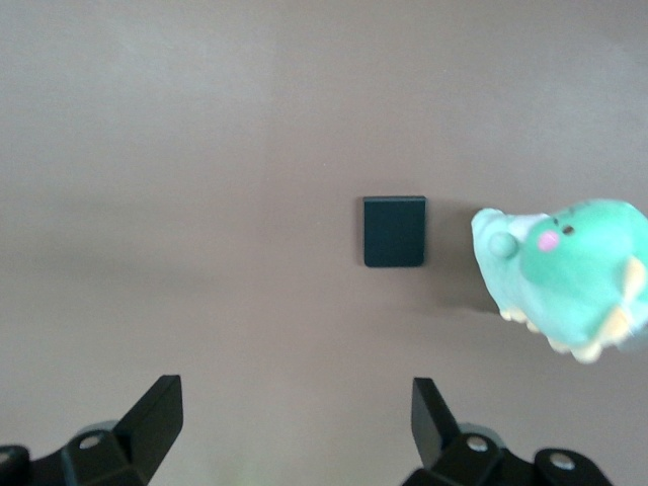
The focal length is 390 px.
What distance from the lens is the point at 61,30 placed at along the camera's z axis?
43.3cm

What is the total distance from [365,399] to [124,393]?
0.33 m

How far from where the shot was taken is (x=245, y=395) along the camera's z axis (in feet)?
1.75

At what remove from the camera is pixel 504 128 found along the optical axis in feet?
1.43

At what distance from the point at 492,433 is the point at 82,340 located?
0.57m

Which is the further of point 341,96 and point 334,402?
point 334,402

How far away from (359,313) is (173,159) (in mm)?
293

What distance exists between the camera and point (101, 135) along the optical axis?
45.8 cm

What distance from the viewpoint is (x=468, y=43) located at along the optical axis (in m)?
0.42

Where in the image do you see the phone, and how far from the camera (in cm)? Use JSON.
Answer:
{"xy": [394, 232], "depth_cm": 46.5}

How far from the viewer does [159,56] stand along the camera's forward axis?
0.43 metres

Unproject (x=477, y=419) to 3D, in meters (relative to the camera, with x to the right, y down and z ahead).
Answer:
(0.203, 0.236, 0.524)

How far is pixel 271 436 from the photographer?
1.793 ft

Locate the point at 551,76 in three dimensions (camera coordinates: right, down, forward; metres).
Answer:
(0.243, -0.182, 0.420)

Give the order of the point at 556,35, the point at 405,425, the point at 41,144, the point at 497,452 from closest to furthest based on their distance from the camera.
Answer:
the point at 497,452 → the point at 556,35 → the point at 41,144 → the point at 405,425

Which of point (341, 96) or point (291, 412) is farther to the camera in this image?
point (291, 412)

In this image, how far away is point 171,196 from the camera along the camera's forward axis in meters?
0.47

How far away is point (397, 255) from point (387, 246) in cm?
1.7
